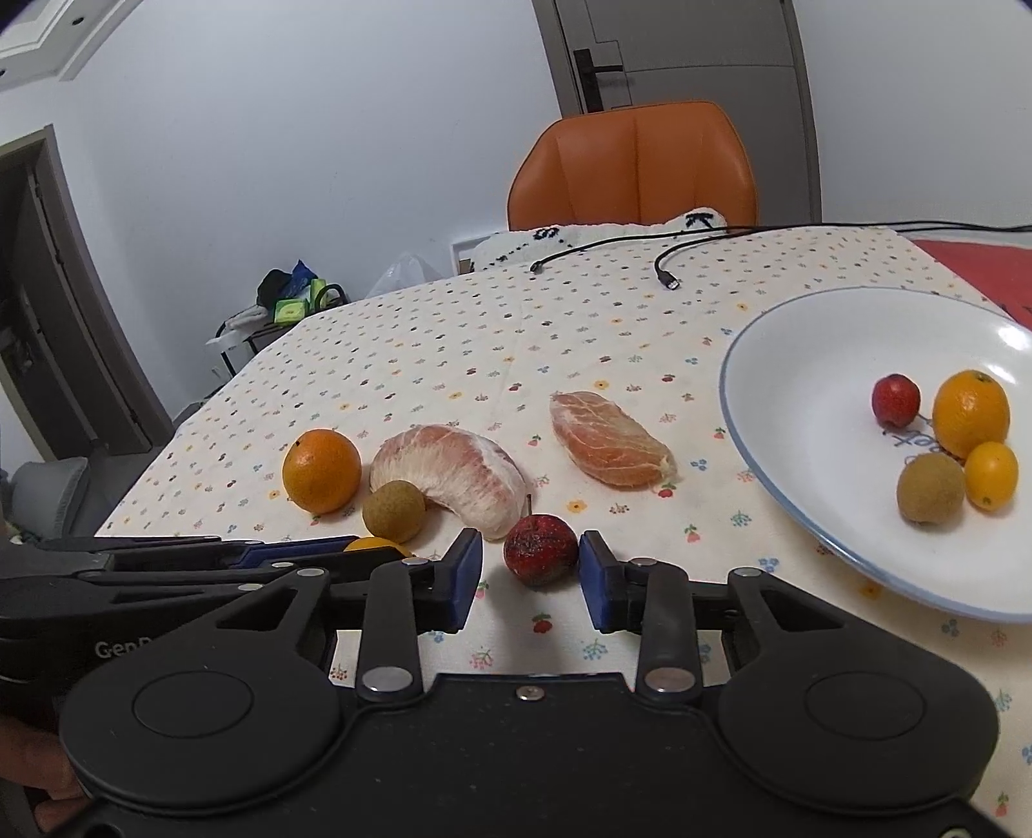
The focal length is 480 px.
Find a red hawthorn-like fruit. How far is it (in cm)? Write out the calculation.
Location: (540, 550)
Edges: (515, 576), (567, 524)
Span in the image = √((567 − 515)² + (576 − 524)²) = 74 px
Real span ≈ 2.5 cm
Depth = focal length × real span ÷ span in the image = 480 × 2.5 ÷ 74 = 16.2 cm
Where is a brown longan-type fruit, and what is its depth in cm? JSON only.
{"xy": [931, 487], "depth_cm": 12.0}
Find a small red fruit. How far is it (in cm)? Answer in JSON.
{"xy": [895, 400], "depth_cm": 16.0}
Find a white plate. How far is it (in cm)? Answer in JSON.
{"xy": [800, 361], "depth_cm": 20.0}
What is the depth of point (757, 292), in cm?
30.9
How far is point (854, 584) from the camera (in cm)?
12.8
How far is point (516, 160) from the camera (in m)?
1.476
